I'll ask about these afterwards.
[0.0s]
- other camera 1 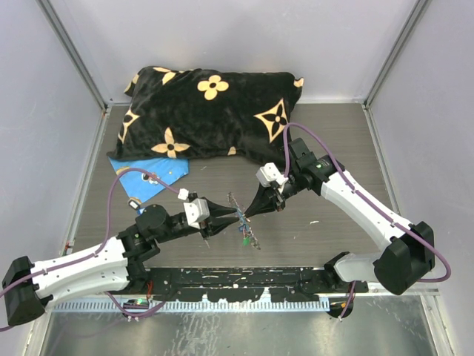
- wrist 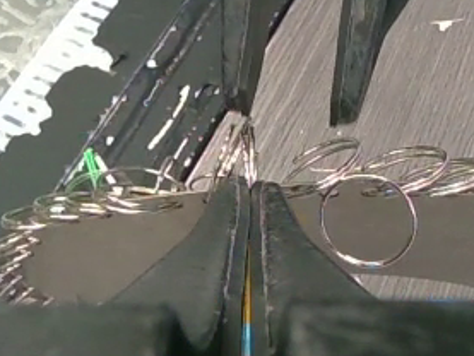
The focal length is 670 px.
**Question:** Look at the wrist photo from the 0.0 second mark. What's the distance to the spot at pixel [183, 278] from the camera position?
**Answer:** Roughly 9.2 cm.

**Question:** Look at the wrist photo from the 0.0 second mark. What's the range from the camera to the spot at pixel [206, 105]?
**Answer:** About 42.5 cm.

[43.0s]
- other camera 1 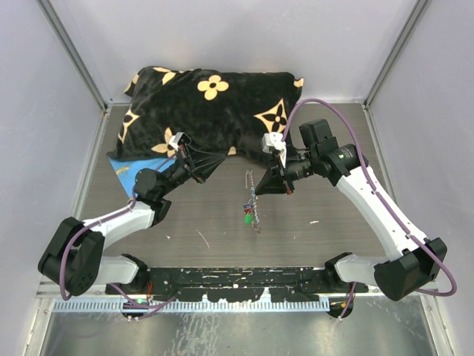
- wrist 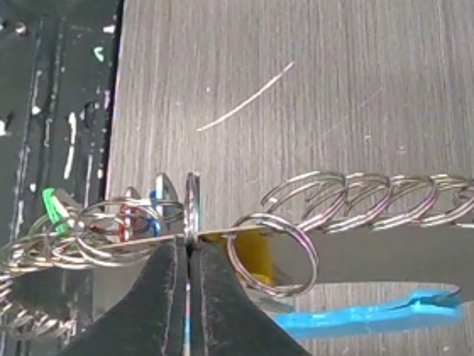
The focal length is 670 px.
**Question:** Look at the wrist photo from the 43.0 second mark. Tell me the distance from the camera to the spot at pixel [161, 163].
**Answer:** I'd say 45.0 cm.

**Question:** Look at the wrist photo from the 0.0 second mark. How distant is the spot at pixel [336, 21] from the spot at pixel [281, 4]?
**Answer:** ~4.0 cm

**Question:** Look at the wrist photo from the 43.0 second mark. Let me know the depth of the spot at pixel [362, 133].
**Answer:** Close to 43.3 cm.

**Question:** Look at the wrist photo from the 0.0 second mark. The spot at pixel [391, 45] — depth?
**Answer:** 44.0 cm, roughly.

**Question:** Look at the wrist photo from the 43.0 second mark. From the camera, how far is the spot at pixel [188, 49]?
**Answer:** I'd say 47.5 cm.

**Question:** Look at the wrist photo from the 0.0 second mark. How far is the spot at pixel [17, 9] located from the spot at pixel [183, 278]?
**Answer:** Close to 40.7 cm.

